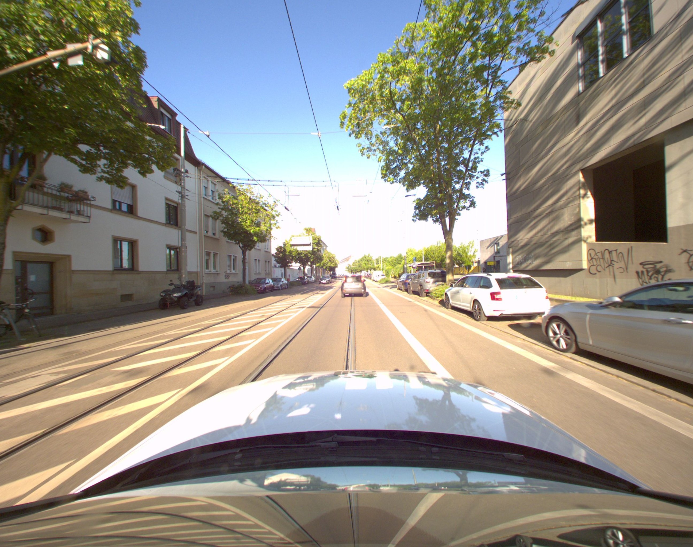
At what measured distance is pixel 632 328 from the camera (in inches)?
141

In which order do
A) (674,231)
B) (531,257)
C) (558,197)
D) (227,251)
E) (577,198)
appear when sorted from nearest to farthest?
(674,231) → (577,198) → (558,197) → (531,257) → (227,251)

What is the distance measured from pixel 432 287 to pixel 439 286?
1084 mm

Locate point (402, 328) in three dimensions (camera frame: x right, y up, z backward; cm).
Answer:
(144, -155, -726)

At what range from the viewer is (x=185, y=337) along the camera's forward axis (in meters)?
6.78

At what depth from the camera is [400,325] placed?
7.51 m

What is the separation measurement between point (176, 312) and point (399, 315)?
10635mm

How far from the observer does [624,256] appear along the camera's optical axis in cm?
890

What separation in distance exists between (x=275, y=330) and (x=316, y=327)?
1.15 meters

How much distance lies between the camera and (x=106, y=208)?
12.8 m

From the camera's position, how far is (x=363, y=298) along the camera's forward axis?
15659mm

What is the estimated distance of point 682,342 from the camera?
3021 millimetres

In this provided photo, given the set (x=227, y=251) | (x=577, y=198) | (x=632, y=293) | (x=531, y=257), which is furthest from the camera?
(x=227, y=251)

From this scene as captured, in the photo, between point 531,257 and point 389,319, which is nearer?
point 389,319

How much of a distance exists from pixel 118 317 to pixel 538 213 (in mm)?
19781

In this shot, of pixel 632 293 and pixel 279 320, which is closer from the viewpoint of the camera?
pixel 632 293

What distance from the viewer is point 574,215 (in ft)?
34.9

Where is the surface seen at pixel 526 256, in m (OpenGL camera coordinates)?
(9.23, 0.79, -13.71)

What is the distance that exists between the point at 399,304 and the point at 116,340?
9954 millimetres

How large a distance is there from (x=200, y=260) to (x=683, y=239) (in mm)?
25139

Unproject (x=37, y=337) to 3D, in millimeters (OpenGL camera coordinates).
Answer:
(-8565, -1771, -7078)

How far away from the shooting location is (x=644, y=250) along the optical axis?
8.25 metres

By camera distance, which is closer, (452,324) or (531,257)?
(452,324)
